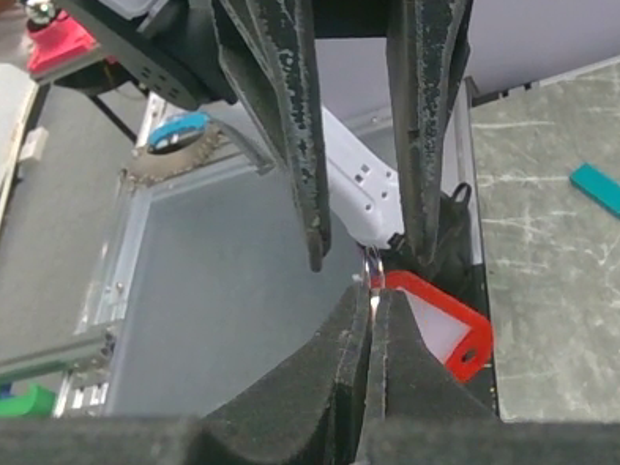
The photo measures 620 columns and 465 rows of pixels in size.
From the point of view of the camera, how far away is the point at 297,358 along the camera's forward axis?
102 mm

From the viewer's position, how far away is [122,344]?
36.77 inches

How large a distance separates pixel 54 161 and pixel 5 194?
237 millimetres

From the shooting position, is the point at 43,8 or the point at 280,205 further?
the point at 43,8

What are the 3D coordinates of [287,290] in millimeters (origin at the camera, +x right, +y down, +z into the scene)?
(-24, 70, 833)

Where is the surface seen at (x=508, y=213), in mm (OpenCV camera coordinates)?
(220, -21, 733)

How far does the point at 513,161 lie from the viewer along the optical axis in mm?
767

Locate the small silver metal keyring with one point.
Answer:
(369, 270)

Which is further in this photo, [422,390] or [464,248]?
[464,248]

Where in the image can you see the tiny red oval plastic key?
[440,323]

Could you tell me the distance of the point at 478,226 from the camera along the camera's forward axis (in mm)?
743

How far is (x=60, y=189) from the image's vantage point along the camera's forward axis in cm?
275.5

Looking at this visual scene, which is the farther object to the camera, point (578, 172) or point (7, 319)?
point (7, 319)

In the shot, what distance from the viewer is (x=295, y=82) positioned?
0.471 ft

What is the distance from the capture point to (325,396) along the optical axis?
0.086 m

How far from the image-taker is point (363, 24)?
19.1cm

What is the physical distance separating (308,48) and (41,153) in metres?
3.091

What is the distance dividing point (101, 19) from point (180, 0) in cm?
5.5

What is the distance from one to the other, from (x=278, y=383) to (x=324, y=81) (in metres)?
0.836
